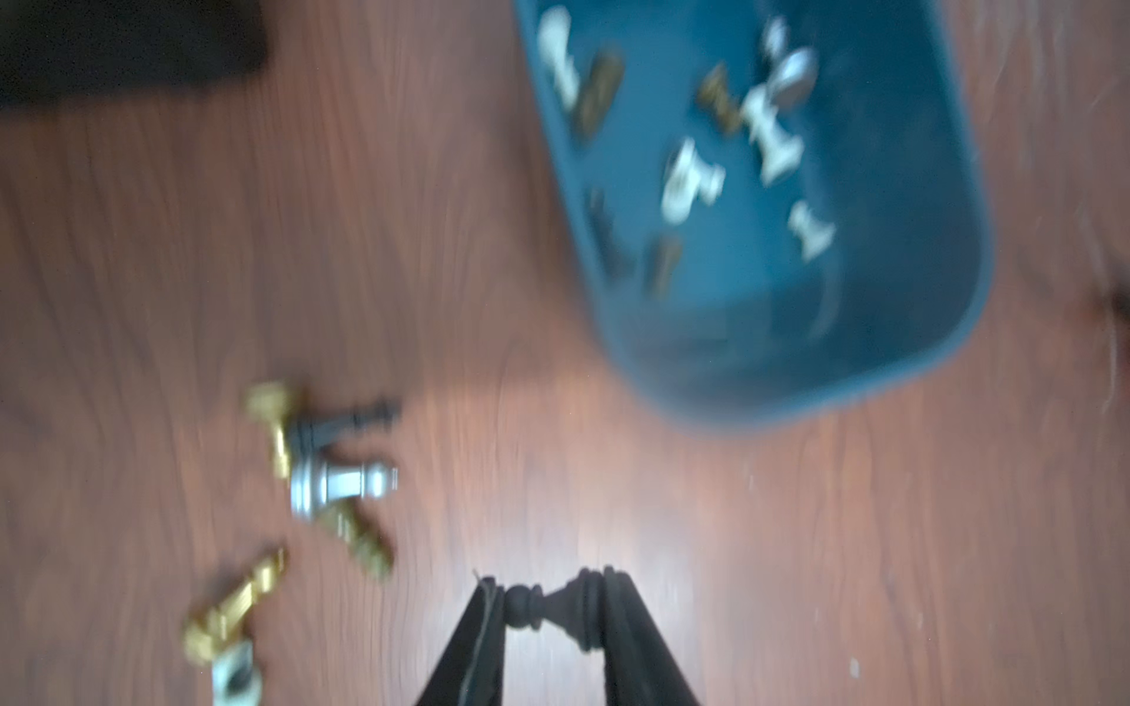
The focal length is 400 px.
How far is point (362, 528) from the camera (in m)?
0.20
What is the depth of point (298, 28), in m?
0.20
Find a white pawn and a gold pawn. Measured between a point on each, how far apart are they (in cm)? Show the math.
White pawn: pixel (696, 177), depth ≈ 21.1 cm
Gold pawn: pixel (213, 628), depth ≈ 17.2 cm
Difference across the image ≈ 30.1 cm
Depth difference = 21.1 − 17.2 = 3.9 cm
Distance = √(difference across the image² + depth difference²) = √(30.1² + 3.9²) = 30.4 cm
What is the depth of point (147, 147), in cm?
19.7
